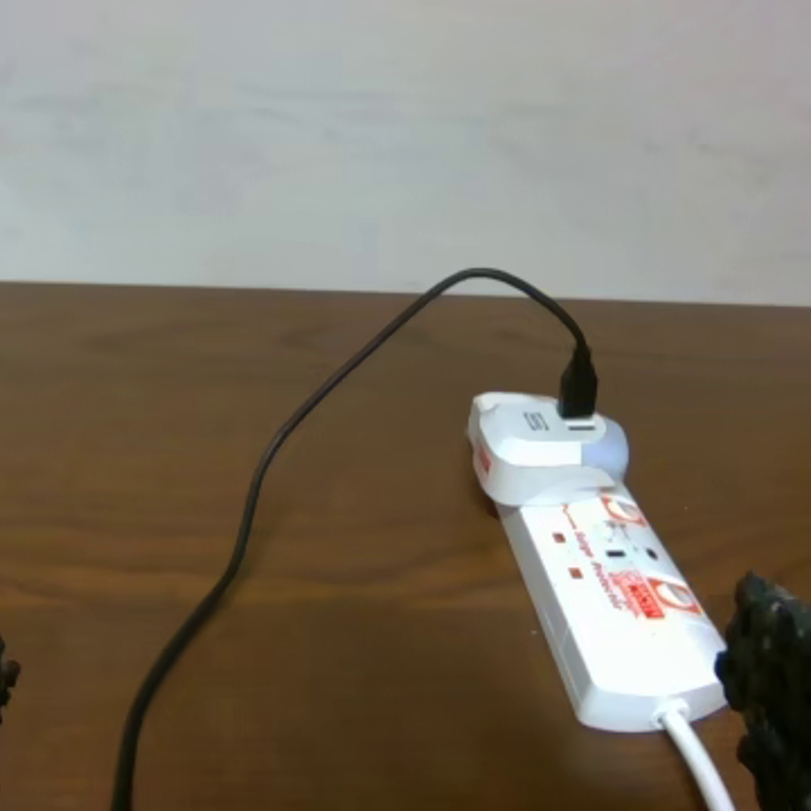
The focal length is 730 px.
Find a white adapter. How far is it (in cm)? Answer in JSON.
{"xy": [636, 640], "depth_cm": 27.7}
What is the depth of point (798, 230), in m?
0.614
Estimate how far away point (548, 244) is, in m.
0.612
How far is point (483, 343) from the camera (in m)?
0.550
